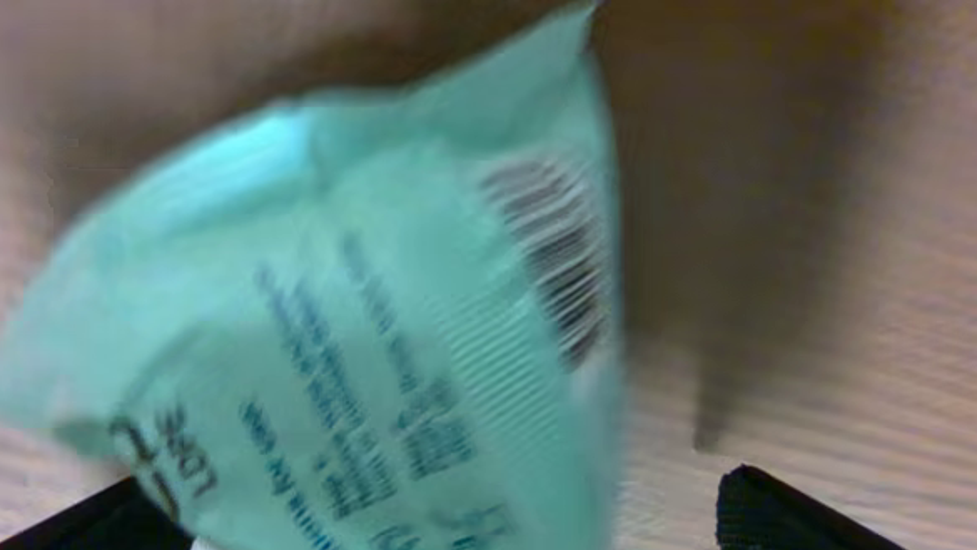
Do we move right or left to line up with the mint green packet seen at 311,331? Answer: left
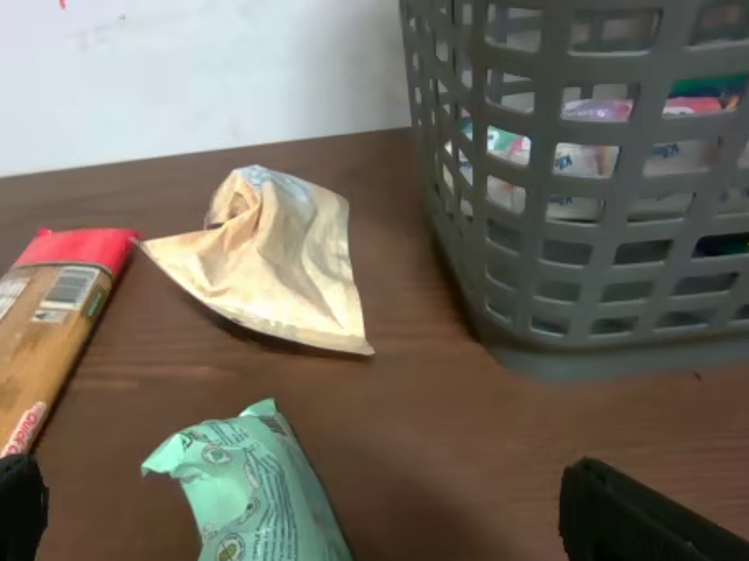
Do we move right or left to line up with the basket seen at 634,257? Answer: right
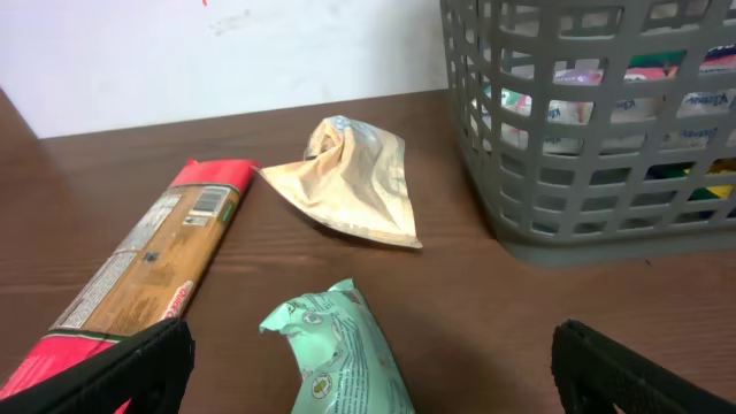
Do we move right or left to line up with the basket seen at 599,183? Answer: right
